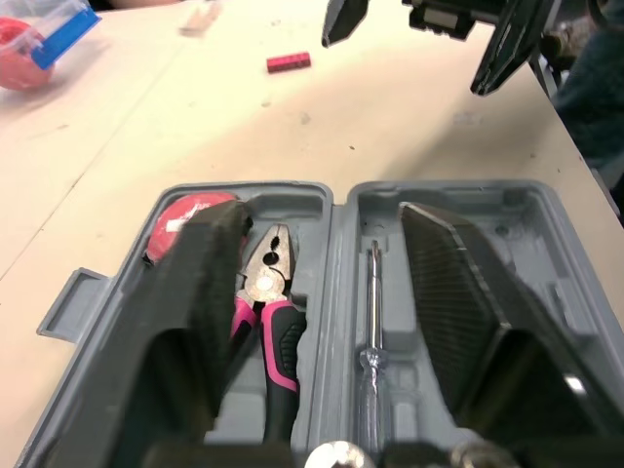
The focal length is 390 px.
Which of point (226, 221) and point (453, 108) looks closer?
point (226, 221)

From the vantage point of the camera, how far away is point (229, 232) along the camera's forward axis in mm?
85

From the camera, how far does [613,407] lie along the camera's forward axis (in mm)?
56

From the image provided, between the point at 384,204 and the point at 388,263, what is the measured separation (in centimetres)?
4.3

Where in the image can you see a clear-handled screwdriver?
(370, 323)

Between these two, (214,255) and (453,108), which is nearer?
(214,255)

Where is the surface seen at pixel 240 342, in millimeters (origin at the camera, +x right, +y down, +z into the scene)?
(-36, 54, 188)

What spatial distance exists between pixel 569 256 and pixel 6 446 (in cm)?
30.5

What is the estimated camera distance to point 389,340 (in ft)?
0.586

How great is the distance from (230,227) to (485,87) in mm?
157

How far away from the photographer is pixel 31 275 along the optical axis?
28.5 centimetres

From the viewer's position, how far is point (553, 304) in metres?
0.181

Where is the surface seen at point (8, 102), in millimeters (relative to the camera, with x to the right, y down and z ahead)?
(-426, -184, 525)

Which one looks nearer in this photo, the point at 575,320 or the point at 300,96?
the point at 575,320

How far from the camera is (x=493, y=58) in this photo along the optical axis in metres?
0.174

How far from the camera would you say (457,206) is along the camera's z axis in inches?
9.20

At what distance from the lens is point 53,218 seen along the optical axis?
331mm

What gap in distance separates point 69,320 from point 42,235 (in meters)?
0.143
